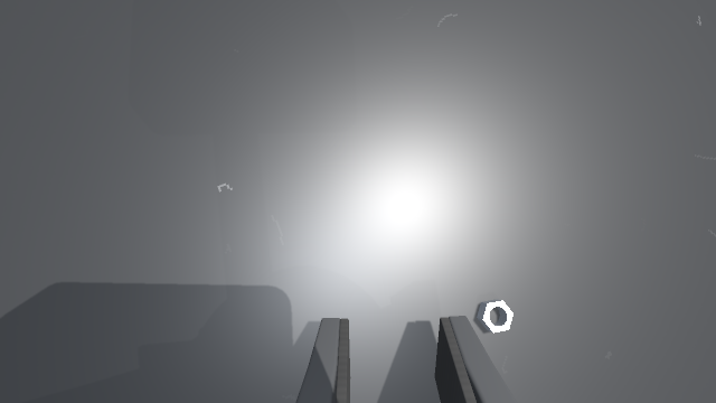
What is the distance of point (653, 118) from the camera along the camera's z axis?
0.151 m

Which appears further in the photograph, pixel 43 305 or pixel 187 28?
pixel 187 28

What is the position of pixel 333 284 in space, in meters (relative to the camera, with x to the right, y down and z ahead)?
(-0.008, 0.028, 0.125)

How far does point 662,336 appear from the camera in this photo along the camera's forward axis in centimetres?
13.6

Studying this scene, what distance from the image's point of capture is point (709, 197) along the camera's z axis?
148 millimetres

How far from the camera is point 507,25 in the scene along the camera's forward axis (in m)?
0.150

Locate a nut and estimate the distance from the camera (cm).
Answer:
(502, 319), 12.7 cm

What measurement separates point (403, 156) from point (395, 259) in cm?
3.7

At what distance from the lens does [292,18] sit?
13.9 cm

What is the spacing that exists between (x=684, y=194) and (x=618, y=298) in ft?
0.170

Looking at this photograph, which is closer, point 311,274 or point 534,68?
point 311,274

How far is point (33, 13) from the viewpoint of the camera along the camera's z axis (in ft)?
0.421

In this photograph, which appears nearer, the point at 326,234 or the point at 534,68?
the point at 326,234

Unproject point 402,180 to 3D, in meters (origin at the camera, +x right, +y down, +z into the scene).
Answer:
(0.016, -0.007, 0.134)

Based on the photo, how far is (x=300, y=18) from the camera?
0.459 feet

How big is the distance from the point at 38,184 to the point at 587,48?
0.208 meters

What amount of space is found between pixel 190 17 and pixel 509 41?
122mm

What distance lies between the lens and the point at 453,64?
144mm
